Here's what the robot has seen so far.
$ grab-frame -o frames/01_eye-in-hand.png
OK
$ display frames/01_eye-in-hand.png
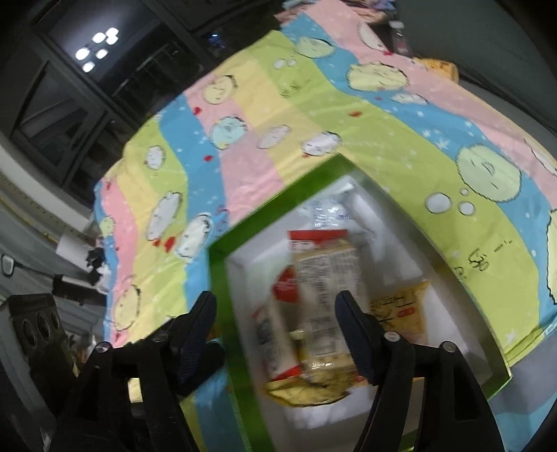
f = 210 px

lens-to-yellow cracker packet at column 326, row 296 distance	16.4cm
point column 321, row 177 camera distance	23.8cm
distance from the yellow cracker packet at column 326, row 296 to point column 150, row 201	64.1cm
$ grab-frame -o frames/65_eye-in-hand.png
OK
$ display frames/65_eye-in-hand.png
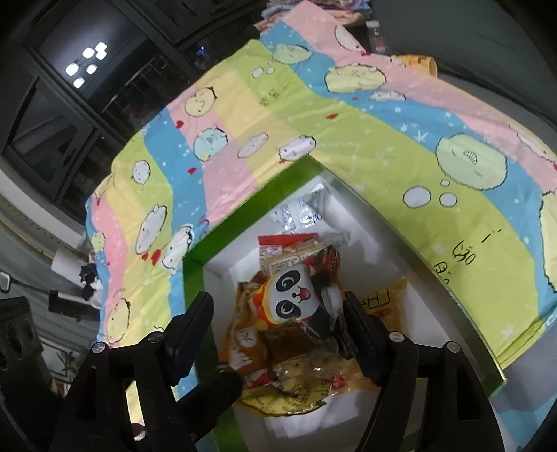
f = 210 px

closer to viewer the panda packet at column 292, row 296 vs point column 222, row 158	the panda packet at column 292, row 296
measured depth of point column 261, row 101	49.0cm
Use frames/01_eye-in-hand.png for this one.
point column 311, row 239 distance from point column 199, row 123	52.4cm
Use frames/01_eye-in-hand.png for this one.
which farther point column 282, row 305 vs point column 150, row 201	point column 150, row 201
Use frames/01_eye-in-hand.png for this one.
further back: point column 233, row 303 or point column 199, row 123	point column 199, row 123
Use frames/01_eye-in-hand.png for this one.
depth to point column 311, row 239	21.7cm
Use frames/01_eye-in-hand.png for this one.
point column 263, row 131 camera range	48.1cm
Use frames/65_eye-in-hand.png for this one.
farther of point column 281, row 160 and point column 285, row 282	point column 281, row 160
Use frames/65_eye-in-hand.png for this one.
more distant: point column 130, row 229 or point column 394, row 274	point column 130, row 229
